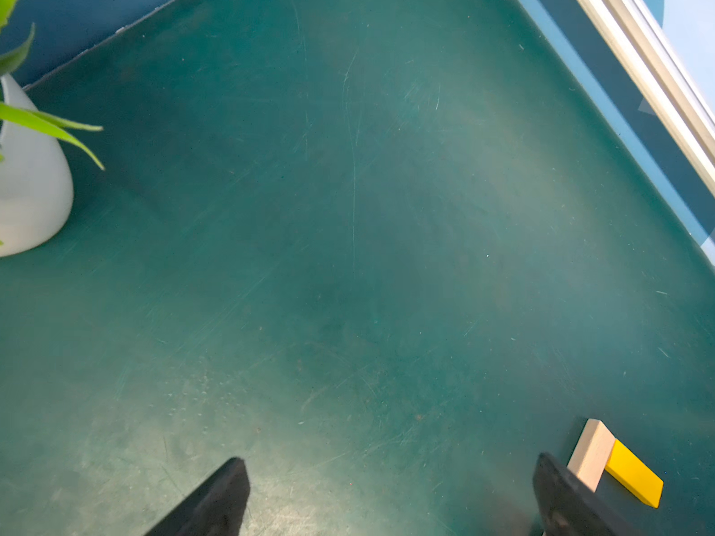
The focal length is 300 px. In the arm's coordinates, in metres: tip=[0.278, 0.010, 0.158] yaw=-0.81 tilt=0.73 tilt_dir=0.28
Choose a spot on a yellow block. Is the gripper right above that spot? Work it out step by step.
Yellow block: at (625, 467)
Going straight down, the gripper lands at: (317, 378)
Gap right in the image ≈ 0.317 m
Gap up in the image ≈ -0.100 m
Image right, in the arm's axes = (cos(yaw), sin(yaw)) = (cos(-0.81), sin(-0.81)) = (0.689, -0.724)
Image up, in the arm's axes = (-sin(yaw), cos(yaw)) = (0.724, 0.689)
Move = gap right · image right + gap up · image up = 0.317 · (0.689, -0.724) + (-0.100) · (0.724, 0.689) = (0.146, -0.298) m
Target = tip + move = (0.278, 0.010) + (0.146, -0.298) = (0.424, -0.288) m
Distance to move = √(0.146² + (-0.298)²) = 0.332 m
Lined up (within 0.02 m)? 0.332 ≥ 0.02, so no
